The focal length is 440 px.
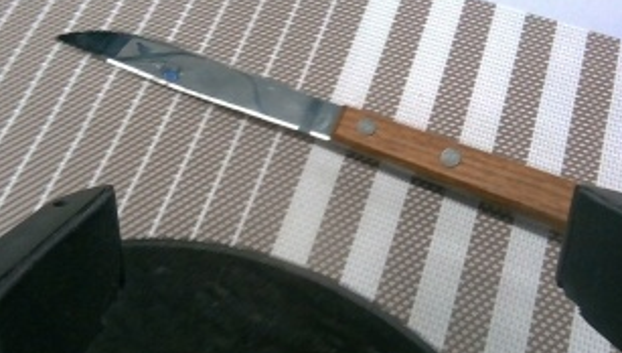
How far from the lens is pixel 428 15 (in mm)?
162

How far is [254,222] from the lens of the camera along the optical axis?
0.452ft

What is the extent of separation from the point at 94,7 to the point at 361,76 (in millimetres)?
105

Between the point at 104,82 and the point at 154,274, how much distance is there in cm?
7.9

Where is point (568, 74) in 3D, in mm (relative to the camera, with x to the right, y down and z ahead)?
(89, -36, 154)

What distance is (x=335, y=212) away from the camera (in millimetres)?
139

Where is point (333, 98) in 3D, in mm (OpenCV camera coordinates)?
(8, -27, 151)

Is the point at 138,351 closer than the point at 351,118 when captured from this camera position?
Yes

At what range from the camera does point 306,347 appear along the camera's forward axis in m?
0.110

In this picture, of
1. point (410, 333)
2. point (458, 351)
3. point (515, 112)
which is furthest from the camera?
point (515, 112)

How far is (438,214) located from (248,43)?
0.088 metres

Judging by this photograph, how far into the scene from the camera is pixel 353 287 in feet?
0.433

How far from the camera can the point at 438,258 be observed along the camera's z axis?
13.5 cm

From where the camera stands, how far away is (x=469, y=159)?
0.134 meters

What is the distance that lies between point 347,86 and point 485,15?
0.059 metres

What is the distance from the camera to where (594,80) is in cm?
15.4

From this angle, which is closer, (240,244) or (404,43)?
(240,244)

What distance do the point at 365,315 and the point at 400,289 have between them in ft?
0.091

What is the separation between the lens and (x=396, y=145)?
0.443 feet

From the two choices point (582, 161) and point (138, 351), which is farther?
point (582, 161)

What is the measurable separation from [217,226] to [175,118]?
0.134 ft

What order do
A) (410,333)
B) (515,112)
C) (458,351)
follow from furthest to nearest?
1. (515,112)
2. (458,351)
3. (410,333)

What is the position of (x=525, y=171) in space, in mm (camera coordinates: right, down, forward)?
(64, -2, 132)
